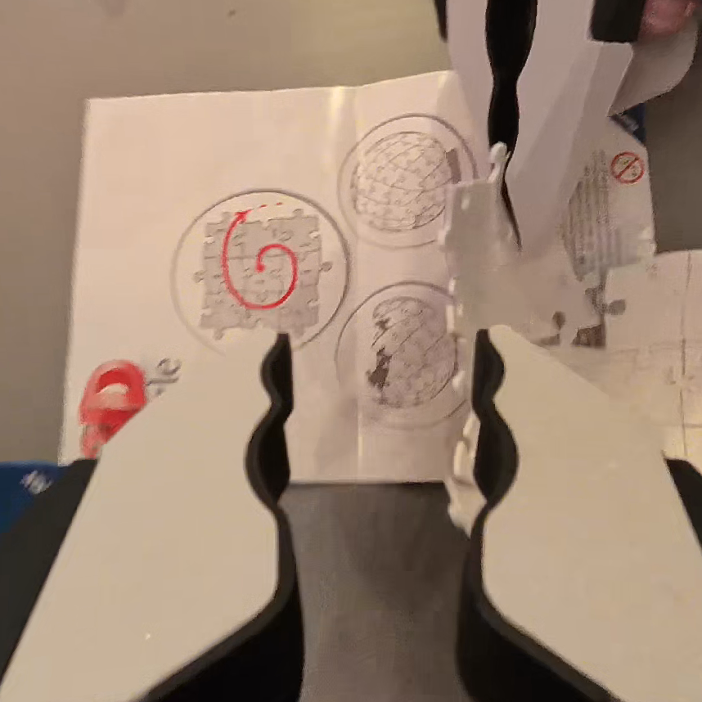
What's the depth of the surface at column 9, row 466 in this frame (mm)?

It's about 180 mm away.

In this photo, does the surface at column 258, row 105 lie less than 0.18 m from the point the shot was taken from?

Nope

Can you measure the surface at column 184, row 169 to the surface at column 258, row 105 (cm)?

roughly 3.7 cm

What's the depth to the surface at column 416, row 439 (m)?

I'd estimate 0.221 m.

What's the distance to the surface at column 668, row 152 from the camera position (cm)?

I'd say 23.5 cm.

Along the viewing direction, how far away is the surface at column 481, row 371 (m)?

0.121 m.

